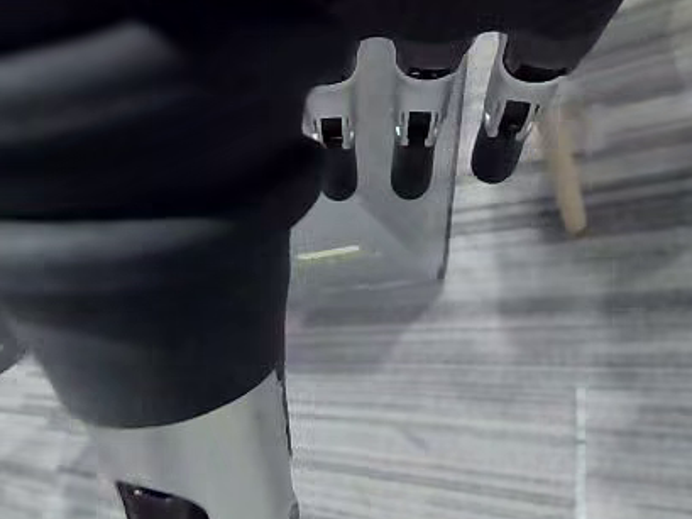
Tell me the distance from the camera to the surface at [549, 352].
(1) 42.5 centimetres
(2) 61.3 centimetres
2

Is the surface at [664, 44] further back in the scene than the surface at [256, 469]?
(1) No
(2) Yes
2

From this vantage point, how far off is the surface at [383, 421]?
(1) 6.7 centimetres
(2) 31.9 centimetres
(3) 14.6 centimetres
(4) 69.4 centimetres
4

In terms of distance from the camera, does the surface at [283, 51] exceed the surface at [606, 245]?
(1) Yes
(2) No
2

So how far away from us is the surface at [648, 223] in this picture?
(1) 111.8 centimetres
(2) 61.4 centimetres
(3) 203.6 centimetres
2

